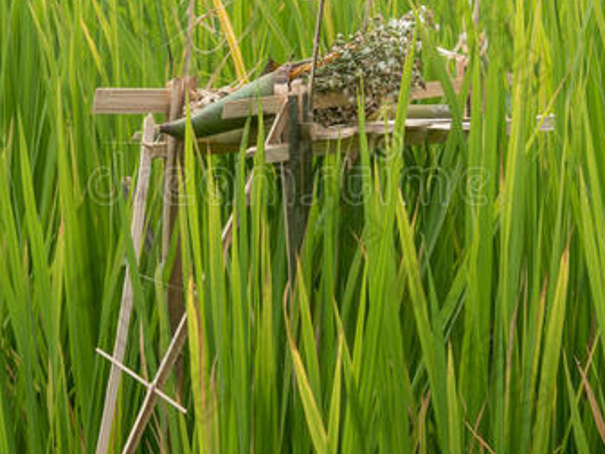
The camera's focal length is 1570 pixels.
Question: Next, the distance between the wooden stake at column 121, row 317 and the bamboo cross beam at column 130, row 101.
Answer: ~0.36 meters

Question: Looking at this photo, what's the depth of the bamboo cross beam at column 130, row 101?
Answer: The camera is 2.57 meters from the bamboo cross beam at column 130, row 101.

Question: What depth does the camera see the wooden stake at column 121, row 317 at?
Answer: Approximately 2.47 meters.

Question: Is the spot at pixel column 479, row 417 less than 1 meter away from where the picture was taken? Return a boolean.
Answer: false

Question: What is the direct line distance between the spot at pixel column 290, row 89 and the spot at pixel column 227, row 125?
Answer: Looks like 0.13 meters.

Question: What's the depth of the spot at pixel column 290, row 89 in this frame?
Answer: Maybe 2.45 meters.

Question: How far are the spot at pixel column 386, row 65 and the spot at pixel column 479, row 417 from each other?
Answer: Somewhere around 0.58 meters.

